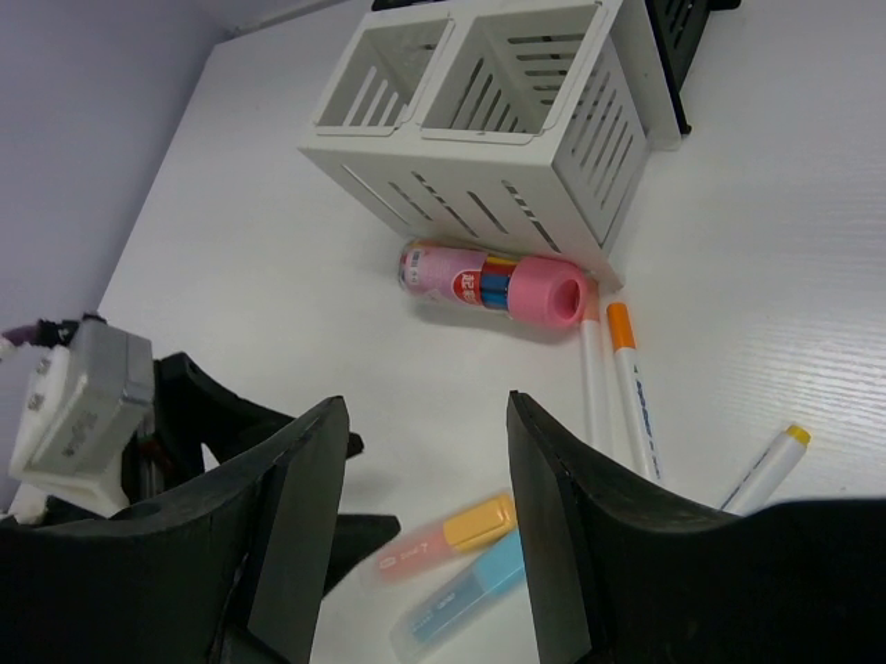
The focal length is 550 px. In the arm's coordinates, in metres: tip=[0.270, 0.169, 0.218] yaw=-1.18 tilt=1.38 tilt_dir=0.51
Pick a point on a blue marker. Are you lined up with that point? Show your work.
Blue marker: pixel (496, 573)
Going straight down, the gripper lands at: (625, 508)
Offset right in the picture ≈ -0.074 m
Offset up in the picture ≈ -0.030 m
Picture right, in the arm's axes = (cos(yaw), sin(yaw)) = (cos(-1.18), sin(-1.18)) = (0.381, -0.925)
Picture up, in the arm's axes = (-sin(yaw), cos(yaw)) = (0.925, 0.381)
Move = offset right × picture right + offset up × picture up = -0.074 × (0.381, -0.925) + (-0.030) × (0.925, 0.381) = (-0.056, 0.057) m
Goal = tip + move = (0.270, 0.169) + (-0.056, 0.057) = (0.214, 0.226) m
Distance to move = √((-0.056)² + 0.057²) = 0.080 m
Lined up (within 0.02 m)? 0.080 ≥ 0.02, so no
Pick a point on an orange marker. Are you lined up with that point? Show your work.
Orange marker: pixel (478, 526)
Going straight down, the gripper lands at: (625, 508)
Offset right in the picture ≈ -0.084 m
Offset up in the picture ≈ -0.004 m
Picture right, in the arm's axes = (cos(yaw), sin(yaw)) = (cos(-1.18), sin(-1.18)) = (0.381, -0.925)
Picture up, in the arm's axes = (-sin(yaw), cos(yaw)) = (0.925, 0.381)
Move = offset right × picture right + offset up × picture up = -0.084 × (0.381, -0.925) + (-0.004) × (0.925, 0.381) = (-0.036, 0.076) m
Goal = tip + move = (0.270, 0.169) + (-0.036, 0.076) = (0.234, 0.245) m
Distance to move = √((-0.036)² + 0.076²) = 0.084 m
Lined up (within 0.02 m)? 0.084 ≥ 0.02, so no
